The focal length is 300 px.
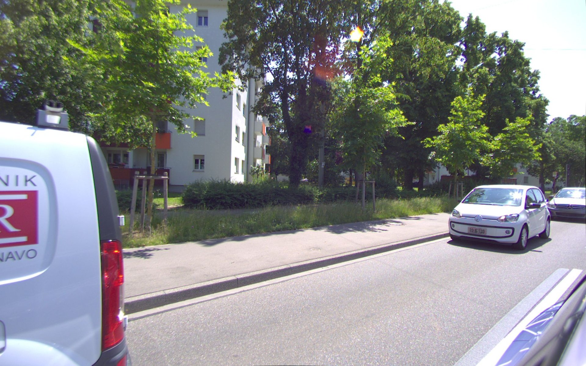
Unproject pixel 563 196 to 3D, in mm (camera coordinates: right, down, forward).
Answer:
(12619, 772, 13934)

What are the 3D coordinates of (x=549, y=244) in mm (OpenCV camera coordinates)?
(6444, 1554, 7499)

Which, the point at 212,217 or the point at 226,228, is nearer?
the point at 226,228

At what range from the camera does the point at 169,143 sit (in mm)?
22548

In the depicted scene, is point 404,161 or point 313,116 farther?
point 404,161

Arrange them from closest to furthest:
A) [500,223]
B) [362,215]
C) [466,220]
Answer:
[500,223]
[466,220]
[362,215]

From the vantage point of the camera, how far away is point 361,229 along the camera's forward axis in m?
8.48

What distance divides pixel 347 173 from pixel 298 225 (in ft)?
37.0

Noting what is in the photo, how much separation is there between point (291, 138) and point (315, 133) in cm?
120

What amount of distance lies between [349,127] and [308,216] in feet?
13.1

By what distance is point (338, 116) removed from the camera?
12310mm

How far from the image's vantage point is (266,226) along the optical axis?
7.90 m

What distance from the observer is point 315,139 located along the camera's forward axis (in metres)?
14.5

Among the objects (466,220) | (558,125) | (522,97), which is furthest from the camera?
(558,125)

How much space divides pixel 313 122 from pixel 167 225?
8295mm

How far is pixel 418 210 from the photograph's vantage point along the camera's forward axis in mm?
12728

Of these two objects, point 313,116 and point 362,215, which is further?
point 313,116

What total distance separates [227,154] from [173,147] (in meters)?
4.17

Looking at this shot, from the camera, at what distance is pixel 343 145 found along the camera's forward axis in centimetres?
1049

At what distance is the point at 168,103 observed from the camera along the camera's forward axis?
23.0 ft

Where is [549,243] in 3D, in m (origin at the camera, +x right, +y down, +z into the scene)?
(6.51, 1.54, 7.58)

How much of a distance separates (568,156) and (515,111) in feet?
77.5

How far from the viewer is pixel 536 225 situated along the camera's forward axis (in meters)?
7.50
